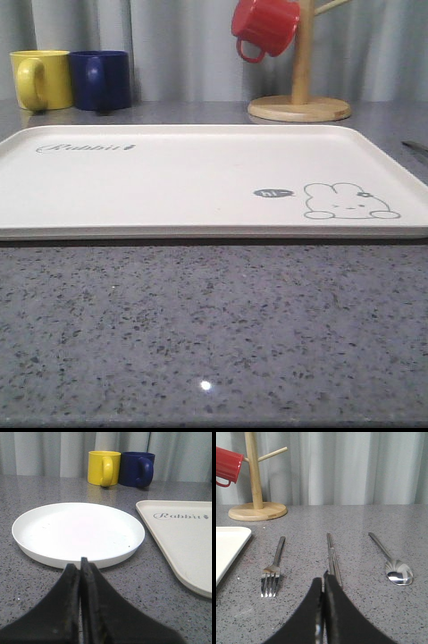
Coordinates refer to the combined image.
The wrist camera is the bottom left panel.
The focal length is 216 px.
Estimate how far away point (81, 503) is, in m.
0.40
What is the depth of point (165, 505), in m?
0.43
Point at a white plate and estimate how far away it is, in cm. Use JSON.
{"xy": [78, 532], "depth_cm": 32.9}
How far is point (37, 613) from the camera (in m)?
0.07
